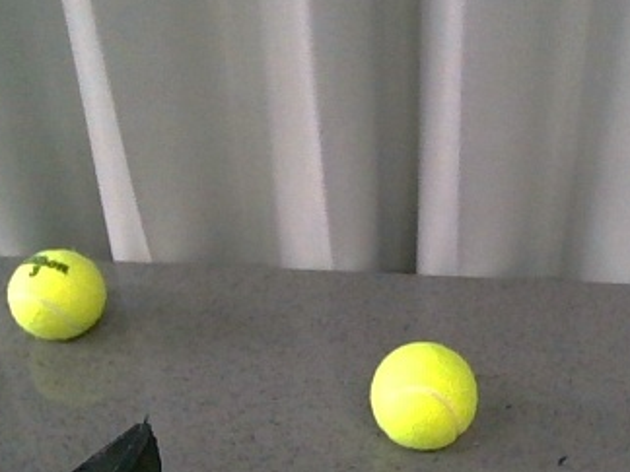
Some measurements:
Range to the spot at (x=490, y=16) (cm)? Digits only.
57.7
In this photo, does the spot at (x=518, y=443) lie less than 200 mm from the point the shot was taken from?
no
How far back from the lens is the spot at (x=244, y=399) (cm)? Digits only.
55.4
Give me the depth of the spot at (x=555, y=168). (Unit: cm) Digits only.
66.9
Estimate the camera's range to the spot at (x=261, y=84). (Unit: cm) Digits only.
66.1
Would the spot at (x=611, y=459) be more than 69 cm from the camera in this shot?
no
